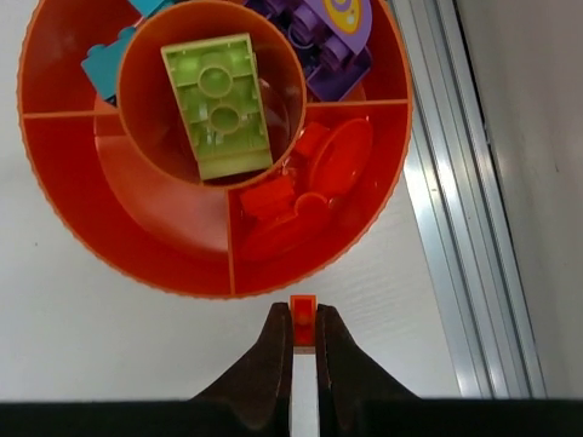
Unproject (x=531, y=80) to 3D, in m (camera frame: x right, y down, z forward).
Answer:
(0.127, -0.073, 0.249)

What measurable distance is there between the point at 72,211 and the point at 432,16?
0.770 feet

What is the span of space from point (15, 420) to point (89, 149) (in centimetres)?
21.4

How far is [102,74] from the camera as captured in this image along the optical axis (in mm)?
213

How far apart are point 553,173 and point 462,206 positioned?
6.0 cm

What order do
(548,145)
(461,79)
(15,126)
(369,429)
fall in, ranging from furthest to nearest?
1. (461,79)
2. (15,126)
3. (548,145)
4. (369,429)

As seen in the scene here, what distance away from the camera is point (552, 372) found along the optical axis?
306mm

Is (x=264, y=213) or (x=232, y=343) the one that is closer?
(x=264, y=213)

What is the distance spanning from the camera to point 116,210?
234 mm

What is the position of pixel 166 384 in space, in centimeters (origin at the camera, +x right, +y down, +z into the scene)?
(-7.5, 10.0, 28.6)

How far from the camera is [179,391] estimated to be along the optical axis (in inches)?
11.26

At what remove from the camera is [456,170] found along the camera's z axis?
298 mm

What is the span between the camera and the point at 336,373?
0.282 feet

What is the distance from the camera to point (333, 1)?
176 millimetres

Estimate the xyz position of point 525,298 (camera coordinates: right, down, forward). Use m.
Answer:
(0.157, 0.054, 0.309)

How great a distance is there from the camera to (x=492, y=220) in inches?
11.83

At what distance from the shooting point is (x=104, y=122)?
207mm

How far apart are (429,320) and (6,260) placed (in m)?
0.25

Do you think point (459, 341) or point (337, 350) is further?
point (459, 341)

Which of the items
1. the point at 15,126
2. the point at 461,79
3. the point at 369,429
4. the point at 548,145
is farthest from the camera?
the point at 461,79

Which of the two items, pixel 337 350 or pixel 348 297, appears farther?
pixel 348 297

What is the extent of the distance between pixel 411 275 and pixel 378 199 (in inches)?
4.27

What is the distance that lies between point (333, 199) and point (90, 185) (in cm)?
11.0
